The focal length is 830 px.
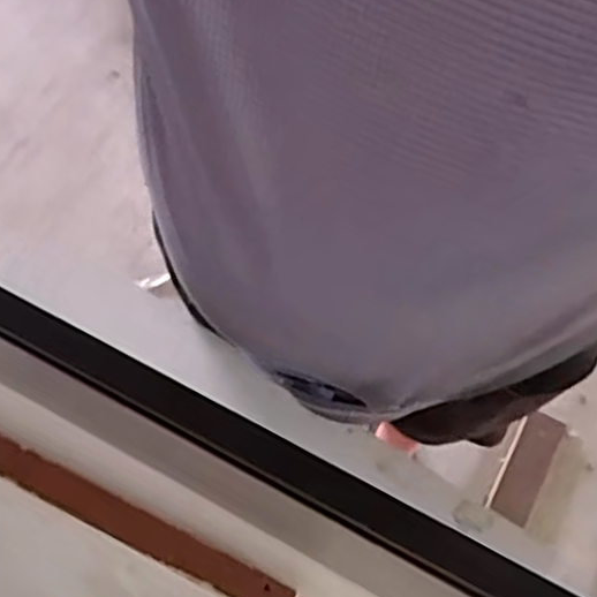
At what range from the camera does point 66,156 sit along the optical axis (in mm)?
1673

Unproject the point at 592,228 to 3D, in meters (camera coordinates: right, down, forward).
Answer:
(0.111, -0.026, 0.330)

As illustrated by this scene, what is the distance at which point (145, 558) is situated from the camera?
2.323ft

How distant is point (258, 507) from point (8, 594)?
0.232 m

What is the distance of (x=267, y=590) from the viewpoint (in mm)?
698

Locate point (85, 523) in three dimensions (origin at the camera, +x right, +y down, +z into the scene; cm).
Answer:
(-19.3, 20.4, 71.9)

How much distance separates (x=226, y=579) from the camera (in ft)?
2.301

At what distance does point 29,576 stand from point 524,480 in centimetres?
100.2

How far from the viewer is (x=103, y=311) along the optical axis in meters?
1.505

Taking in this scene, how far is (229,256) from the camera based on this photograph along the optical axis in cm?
38.5

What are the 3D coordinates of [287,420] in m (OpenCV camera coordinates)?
(-0.013, 0.116, 0.775)

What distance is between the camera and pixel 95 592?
2.271 feet

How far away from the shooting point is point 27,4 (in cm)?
183.1

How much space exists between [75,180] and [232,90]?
1416mm

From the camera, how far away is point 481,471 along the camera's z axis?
4.864 feet
